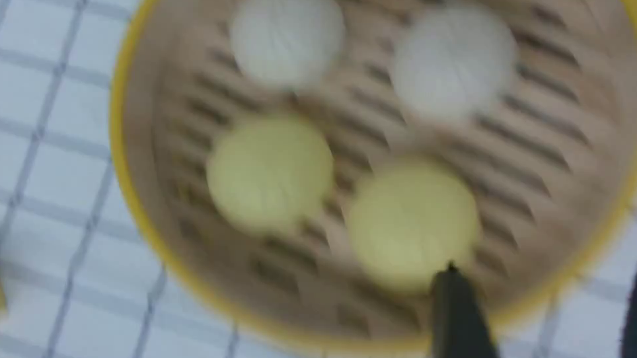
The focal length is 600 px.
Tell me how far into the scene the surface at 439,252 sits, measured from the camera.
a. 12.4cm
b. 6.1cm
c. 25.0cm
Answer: c
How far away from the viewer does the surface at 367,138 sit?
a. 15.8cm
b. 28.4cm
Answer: b
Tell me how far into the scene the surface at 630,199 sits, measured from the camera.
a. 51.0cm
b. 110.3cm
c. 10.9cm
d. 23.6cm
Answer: d
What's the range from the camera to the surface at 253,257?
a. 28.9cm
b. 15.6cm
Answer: a
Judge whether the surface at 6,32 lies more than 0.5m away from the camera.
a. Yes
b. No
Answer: b
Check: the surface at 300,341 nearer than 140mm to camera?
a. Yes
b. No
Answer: b
